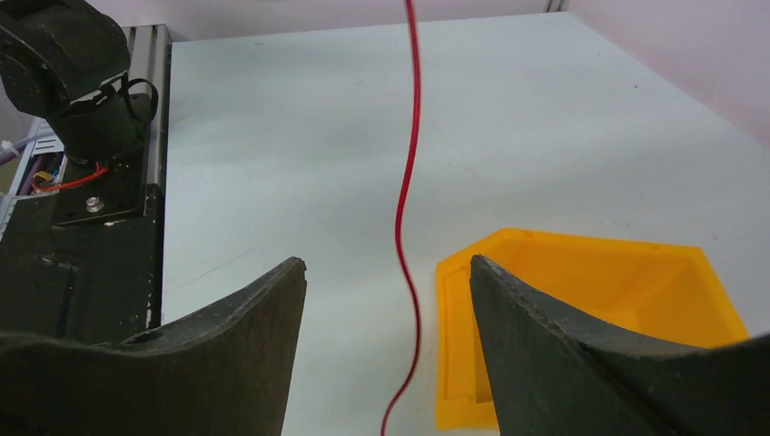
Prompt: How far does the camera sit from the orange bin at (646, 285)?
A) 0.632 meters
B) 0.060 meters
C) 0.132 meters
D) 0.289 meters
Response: D

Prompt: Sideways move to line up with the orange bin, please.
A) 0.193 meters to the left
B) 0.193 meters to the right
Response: B

